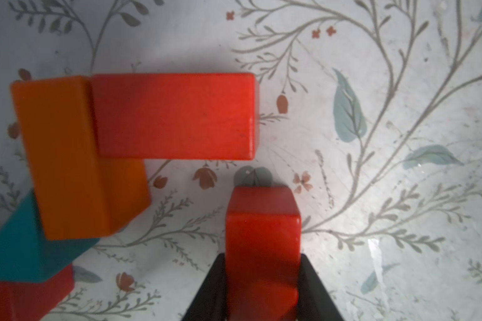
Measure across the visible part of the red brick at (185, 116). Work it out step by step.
Real size ≈ 6.0 cm
Edge pixels: (94, 116), (257, 116)
Size in pixels = 257 - 94 = 163 px
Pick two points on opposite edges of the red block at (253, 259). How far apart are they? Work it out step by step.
Real size ≈ 2.9 cm
Edge pixels: (225, 259), (300, 260)
Size in pixels = sqrt((300 - 225)^2 + (260 - 259)^2) = 75 px
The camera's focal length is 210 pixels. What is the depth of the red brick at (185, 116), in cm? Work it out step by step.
Depth = focal length * real size / size in pixels = 210 * 6.0 / 163 = 7.7 cm
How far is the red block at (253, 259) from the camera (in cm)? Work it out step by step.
Depth = focal length * real size / size in pixels = 210 * 2.9 / 75 = 8.1 cm
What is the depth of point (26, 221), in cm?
8.6
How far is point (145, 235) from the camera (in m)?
0.12
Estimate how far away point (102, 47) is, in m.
0.10
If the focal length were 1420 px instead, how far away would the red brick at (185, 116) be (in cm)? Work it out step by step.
Depth = focal length * real size / size in pixels = 1420 * 6.0 / 163 = 52.3 cm
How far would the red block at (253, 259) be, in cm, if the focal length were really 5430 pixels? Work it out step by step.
Depth = focal length * real size / size in pixels = 5430 * 2.9 / 75 = 210.0 cm
